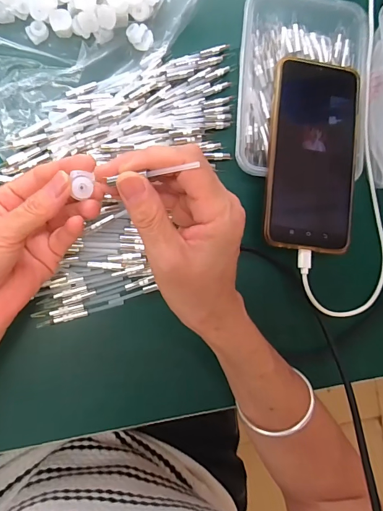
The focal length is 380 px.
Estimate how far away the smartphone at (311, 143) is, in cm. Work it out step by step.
Edge pixels: (318, 62), (304, 249)
Real size across the line of sight ~ 16.2 cm
Apparent size = sqrt((318 - 304)**2 + (249 - 62)**2) = 188 px
Distance from the camera = focal length * real size / apparent size = 380 * 16.2 / 188 = 32.7 cm
